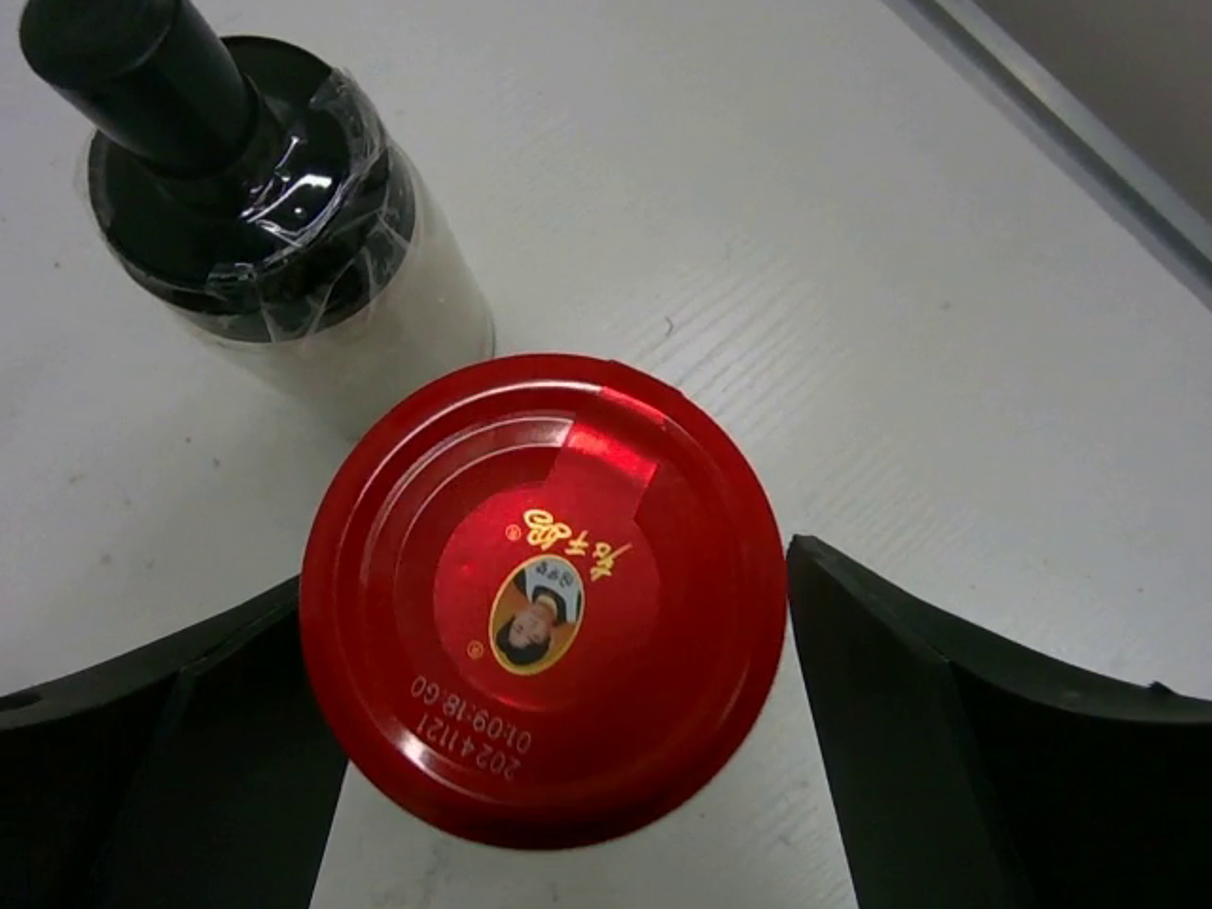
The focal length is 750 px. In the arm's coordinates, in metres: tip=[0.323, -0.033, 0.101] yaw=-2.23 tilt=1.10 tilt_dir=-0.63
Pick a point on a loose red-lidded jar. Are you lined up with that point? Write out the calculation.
Loose red-lidded jar: at (544, 588)
Going straight down, the gripper lands at: (584, 557)
Offset right in the image ≈ 0.000 m
Offset up in the image ≈ -0.009 m
Image right, in the arm's axes = (cos(yaw), sin(yaw)) = (cos(-2.23), sin(-2.23)) = (-0.612, -0.790)
Image up, in the arm's axes = (-sin(yaw), cos(yaw)) = (0.790, -0.612)
Move = offset right × image right + offset up × image up = 0.000 × (-0.612, -0.790) + (-0.009) × (0.790, -0.612) = (-0.007, 0.006) m
Target = tip + move = (0.323, -0.033) + (-0.007, 0.006) = (0.316, -0.027) m
Length of the move = √((-0.007)² + 0.006²) = 0.009 m
Lined up (within 0.02 m)? 0.009 < 0.02, so yes
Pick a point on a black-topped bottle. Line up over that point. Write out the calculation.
Black-topped bottle: at (245, 190)
Going straight down, the gripper lands at: (584, 557)
Offset right in the image ≈ -0.056 m
Offset up in the image ≈ 0.062 m
Image right, in the arm's axes = (cos(yaw), sin(yaw)) = (cos(-2.23), sin(-2.23)) = (-0.612, -0.790)
Image up, in the arm's axes = (-sin(yaw), cos(yaw)) = (0.790, -0.612)
Move = offset right × image right + offset up × image up = -0.056 × (-0.612, -0.790) + 0.062 × (0.790, -0.612) = (0.083, 0.006) m
Target = tip + move = (0.323, -0.033) + (0.083, 0.006) = (0.406, -0.027) m
Length of the move = √(0.083² + 0.006²) = 0.083 m
Lined up before moving (within 0.02 m)? 0.083 ≥ 0.02, so no
